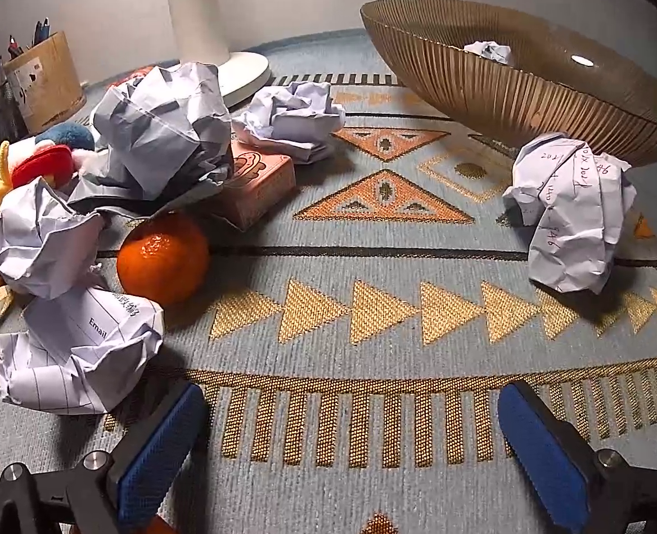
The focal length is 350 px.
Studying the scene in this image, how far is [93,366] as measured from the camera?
0.085m

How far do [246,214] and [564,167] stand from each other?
0.138 m

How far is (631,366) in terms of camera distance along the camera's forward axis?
4.02 inches

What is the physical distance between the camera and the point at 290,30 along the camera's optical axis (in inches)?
12.45

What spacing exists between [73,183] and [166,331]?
8.7 cm

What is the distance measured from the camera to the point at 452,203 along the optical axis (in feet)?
0.546

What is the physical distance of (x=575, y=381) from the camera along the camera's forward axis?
103 millimetres

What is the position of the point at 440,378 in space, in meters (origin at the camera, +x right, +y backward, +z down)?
(0.039, -0.111, 0.039)

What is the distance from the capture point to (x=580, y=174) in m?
0.103

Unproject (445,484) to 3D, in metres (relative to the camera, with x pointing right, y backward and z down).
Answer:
(0.036, -0.088, 0.068)

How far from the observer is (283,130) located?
0.539 feet

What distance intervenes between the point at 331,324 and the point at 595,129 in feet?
0.485

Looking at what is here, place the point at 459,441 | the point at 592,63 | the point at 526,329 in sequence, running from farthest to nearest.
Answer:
1. the point at 592,63
2. the point at 526,329
3. the point at 459,441

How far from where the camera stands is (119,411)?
0.355 feet

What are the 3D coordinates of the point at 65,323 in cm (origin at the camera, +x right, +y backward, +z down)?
(-10.0, -10.2, 2.0)

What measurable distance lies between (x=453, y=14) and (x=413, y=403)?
1.181 feet

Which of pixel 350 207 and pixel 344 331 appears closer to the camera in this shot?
pixel 344 331

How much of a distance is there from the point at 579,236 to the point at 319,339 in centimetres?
10.7

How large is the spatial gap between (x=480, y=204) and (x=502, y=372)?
9.1 centimetres

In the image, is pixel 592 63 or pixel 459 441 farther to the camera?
pixel 592 63

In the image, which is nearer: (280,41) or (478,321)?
(478,321)

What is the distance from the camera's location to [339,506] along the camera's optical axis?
0.286 ft

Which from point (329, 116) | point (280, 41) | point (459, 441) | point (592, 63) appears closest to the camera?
point (459, 441)
